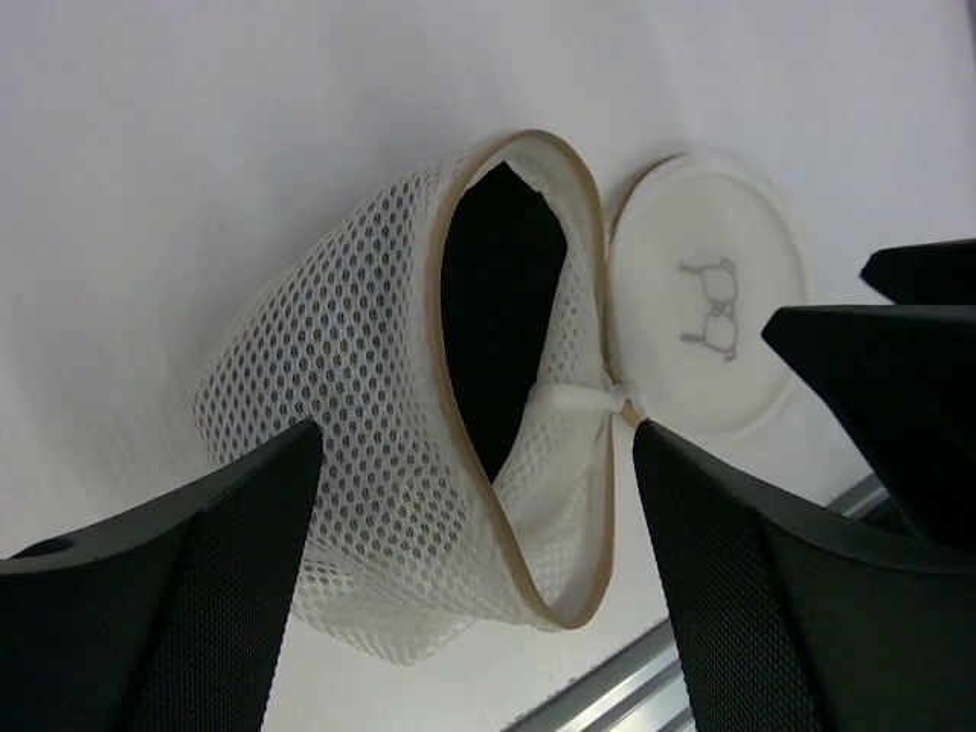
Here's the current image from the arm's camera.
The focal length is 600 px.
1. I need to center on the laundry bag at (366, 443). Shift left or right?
left
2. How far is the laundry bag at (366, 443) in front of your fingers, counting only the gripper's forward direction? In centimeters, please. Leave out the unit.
1.1
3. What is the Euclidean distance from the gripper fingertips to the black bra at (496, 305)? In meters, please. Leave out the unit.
0.078
